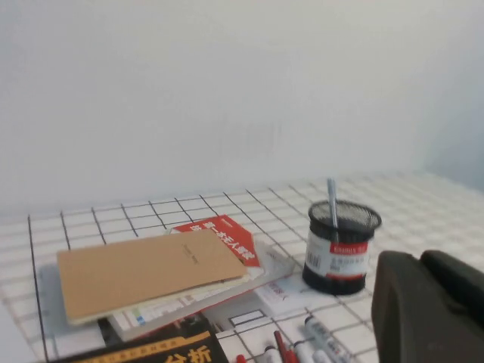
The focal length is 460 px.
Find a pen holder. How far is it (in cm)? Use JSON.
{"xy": [336, 252], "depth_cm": 54.2}
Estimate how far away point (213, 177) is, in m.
0.824
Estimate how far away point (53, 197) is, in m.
0.704
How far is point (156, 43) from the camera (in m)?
0.675
